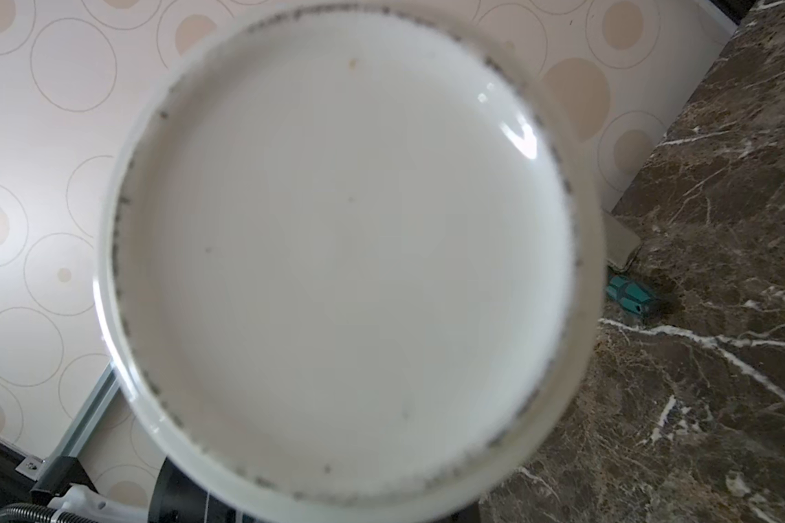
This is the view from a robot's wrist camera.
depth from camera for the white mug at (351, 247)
65 millimeters or so.

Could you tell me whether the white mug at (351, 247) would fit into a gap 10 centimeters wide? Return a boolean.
True

